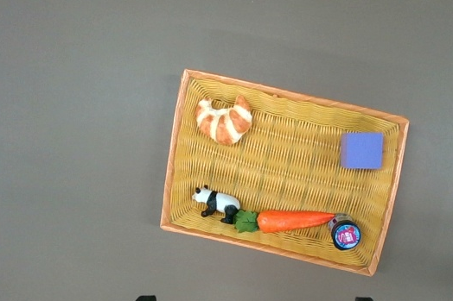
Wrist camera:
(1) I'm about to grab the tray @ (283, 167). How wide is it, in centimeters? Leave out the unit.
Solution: 28
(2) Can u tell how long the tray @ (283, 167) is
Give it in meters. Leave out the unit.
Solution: 0.40
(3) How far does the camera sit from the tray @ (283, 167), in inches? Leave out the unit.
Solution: 25
